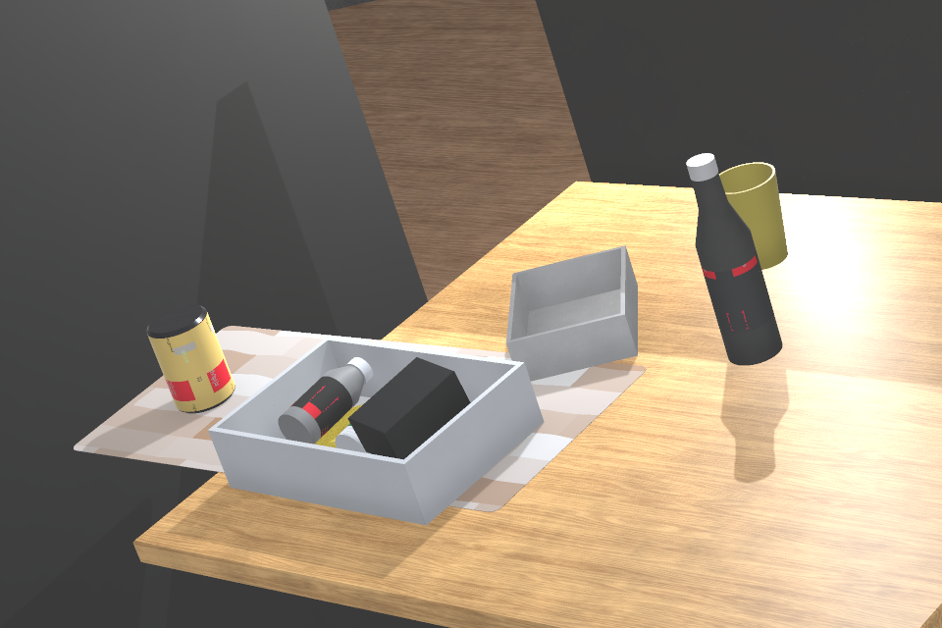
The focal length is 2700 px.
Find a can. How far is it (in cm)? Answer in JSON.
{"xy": [190, 358], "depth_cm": 312.7}
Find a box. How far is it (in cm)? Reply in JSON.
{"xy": [409, 409], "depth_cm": 279.3}
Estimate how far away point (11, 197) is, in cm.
321.7
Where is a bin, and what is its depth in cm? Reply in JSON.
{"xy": [574, 314], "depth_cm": 308.9}
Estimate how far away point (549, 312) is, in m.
3.11
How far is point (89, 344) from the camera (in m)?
3.32
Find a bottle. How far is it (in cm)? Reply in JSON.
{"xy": [732, 270], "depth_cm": 281.5}
